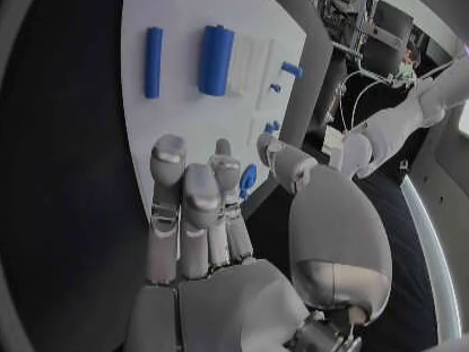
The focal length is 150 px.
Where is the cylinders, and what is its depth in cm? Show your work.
Pixel: (215, 59)
Opposite edges: (210, 94), (220, 25)
Span in pixels = sqrt((220 - 210)^2 + (94 - 25)^2) = 70 px
Actual span: about 5.7 cm
Depth = focal length * actual span / span in pixels = 150 * 5.7 / 70 = 12.2 cm
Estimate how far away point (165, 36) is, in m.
0.099
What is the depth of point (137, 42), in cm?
8.2
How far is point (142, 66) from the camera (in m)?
0.096
